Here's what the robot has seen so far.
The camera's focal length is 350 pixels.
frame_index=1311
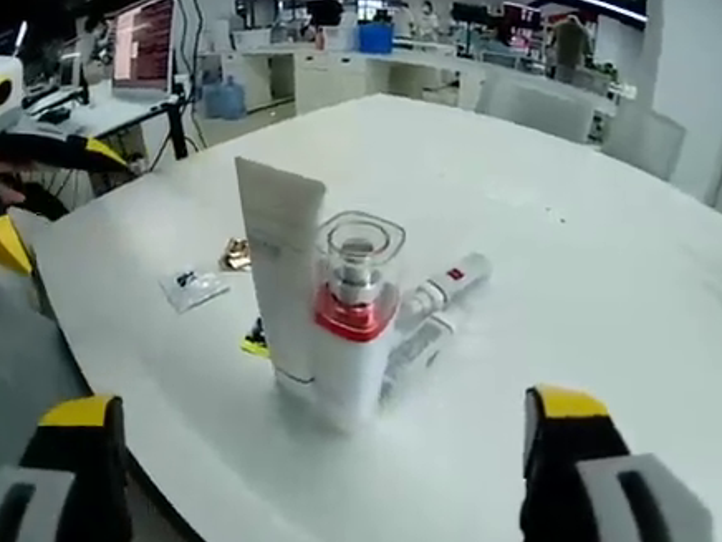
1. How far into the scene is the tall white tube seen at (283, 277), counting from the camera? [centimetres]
approx. 18.4 centimetres
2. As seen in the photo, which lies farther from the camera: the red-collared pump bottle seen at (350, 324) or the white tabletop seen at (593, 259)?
the white tabletop
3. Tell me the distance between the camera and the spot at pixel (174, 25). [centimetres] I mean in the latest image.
approx. 47.0 centimetres
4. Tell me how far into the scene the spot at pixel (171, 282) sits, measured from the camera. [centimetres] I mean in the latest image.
approx. 35.3 centimetres
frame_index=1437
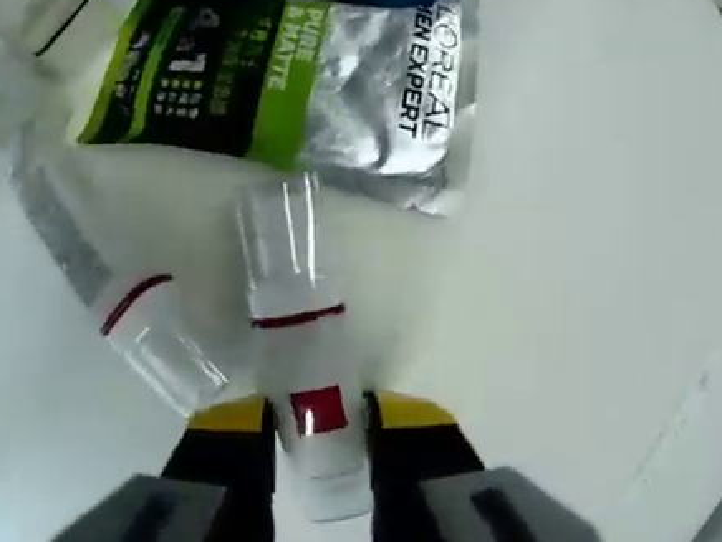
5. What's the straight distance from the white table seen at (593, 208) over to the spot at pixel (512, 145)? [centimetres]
approx. 5.2 centimetres
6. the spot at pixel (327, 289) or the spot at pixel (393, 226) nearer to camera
the spot at pixel (327, 289)
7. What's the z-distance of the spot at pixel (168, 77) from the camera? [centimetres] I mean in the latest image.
approx. 10.5 centimetres
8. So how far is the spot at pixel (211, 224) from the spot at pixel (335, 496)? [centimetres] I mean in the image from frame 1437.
approx. 10.6 centimetres
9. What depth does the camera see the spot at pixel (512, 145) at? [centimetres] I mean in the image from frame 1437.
approx. 12.6 centimetres
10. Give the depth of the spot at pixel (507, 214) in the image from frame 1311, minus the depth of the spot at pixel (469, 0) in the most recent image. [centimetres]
38.0 centimetres
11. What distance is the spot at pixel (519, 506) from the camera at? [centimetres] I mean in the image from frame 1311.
approx. 19.1 centimetres
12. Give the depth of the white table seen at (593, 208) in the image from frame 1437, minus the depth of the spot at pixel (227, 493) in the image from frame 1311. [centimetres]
-6.1 centimetres
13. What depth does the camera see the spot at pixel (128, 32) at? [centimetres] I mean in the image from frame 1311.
approx. 54.4 centimetres
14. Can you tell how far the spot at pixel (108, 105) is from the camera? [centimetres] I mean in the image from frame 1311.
approx. 58.9 centimetres
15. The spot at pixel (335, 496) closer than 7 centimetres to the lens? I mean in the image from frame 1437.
no
